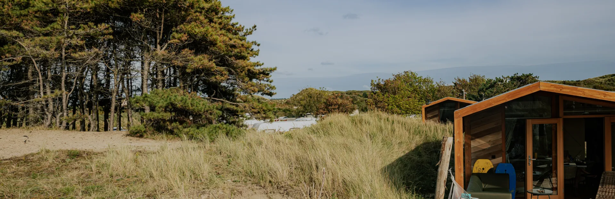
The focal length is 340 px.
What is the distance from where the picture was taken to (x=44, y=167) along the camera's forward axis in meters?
8.09

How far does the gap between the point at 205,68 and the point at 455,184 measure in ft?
40.6

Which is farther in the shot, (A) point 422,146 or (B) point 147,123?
(B) point 147,123

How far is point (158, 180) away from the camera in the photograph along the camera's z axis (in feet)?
22.3

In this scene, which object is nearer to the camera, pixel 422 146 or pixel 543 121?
pixel 543 121

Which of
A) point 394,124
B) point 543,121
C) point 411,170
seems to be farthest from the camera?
point 394,124

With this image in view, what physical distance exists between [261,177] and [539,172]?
5581 millimetres

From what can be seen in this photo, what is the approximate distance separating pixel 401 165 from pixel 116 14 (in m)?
14.2

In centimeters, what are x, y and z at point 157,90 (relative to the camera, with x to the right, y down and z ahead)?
(-625, -35, 1421)

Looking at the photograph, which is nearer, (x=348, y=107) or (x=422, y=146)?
(x=422, y=146)

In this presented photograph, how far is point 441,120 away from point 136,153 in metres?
12.5

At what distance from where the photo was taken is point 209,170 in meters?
7.50

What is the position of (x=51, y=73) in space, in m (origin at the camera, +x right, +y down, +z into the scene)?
(-12.72, -1.30, 17.00)

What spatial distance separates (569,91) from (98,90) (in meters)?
21.1

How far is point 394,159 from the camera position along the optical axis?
28.5 ft

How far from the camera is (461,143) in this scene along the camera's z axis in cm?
617

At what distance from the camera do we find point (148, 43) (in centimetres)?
1694

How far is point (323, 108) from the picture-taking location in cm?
2145

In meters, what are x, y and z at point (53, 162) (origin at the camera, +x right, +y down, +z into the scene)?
(-6.39, 1.58, 8.59)

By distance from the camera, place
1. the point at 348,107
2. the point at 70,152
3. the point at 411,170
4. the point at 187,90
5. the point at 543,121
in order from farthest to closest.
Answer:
1. the point at 348,107
2. the point at 187,90
3. the point at 70,152
4. the point at 411,170
5. the point at 543,121

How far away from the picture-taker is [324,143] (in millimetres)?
8883

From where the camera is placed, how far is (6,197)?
5875 millimetres

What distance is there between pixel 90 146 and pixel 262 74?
8.27 metres
